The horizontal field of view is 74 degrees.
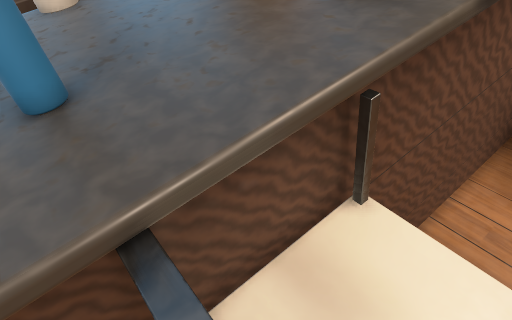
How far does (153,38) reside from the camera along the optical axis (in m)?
0.642

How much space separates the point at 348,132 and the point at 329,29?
0.629 feet

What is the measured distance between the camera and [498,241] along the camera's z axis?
4.021 feet

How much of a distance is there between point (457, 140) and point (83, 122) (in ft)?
3.555

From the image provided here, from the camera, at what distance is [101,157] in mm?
398

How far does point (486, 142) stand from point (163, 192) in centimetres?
141.2

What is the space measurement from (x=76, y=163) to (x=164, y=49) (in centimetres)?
28.6

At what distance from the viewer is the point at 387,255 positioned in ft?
1.994

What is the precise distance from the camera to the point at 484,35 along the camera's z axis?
83.1cm

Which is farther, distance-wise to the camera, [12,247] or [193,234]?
[193,234]

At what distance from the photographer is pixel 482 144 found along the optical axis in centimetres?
131.8

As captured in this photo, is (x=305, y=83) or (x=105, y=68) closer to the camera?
(x=305, y=83)

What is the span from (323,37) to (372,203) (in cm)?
34.5

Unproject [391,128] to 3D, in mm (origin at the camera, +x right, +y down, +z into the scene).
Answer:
(299, -69, 756)

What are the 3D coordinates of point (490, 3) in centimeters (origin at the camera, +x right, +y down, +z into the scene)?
(41.3, -27.5, 60.3)

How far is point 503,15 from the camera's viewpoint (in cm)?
84.5

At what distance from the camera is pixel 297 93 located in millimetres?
437

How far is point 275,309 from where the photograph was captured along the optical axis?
567 millimetres

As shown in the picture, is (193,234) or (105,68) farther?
(105,68)

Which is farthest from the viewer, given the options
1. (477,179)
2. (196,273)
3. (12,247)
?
(477,179)

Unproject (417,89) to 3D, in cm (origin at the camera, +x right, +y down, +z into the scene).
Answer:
(35.1, -15.3, 74.4)

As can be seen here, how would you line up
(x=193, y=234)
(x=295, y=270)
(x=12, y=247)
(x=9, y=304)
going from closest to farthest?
(x=9, y=304) < (x=12, y=247) < (x=193, y=234) < (x=295, y=270)

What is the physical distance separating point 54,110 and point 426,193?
1113 mm
